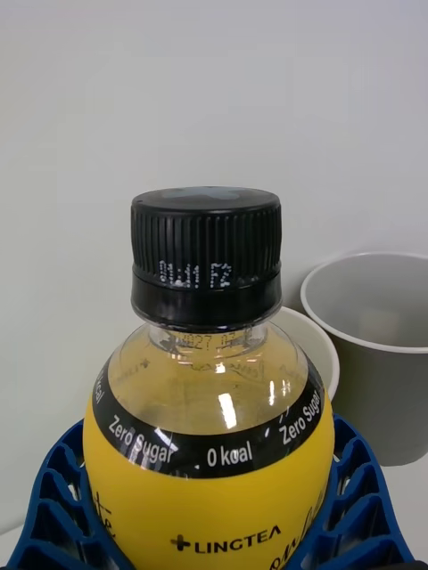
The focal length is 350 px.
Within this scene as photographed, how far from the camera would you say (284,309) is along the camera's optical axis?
418mm

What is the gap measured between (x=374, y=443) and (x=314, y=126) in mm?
397

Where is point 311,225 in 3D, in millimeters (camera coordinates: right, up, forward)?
(130, 80, 459)

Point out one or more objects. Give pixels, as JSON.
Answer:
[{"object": "black cap", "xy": [205, 254]}]

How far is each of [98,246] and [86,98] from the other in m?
0.137

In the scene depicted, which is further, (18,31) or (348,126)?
(348,126)

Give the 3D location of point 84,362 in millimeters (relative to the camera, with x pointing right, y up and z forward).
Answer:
(-151, -88, 410)

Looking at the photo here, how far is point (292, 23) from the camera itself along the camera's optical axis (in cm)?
35.6

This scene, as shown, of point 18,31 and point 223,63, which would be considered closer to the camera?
point 18,31

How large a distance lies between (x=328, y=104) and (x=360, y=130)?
59 millimetres

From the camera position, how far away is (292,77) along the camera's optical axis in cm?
37.6

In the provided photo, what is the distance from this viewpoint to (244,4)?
1.097ft

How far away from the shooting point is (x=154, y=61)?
322mm

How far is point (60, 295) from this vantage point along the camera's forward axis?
0.368 meters

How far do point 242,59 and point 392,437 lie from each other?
46.3 centimetres

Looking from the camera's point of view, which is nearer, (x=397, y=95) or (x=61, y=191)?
(x=61, y=191)

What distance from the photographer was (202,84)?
34.5cm

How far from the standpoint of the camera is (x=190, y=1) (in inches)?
12.39
